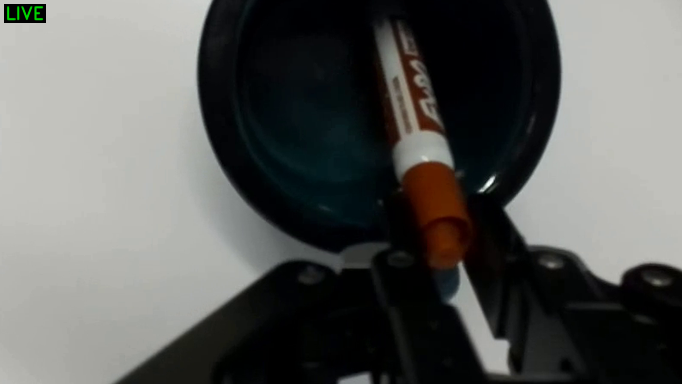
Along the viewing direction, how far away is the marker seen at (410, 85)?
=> Around 17.9 cm.
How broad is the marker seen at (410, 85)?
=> Around 1.5 cm.
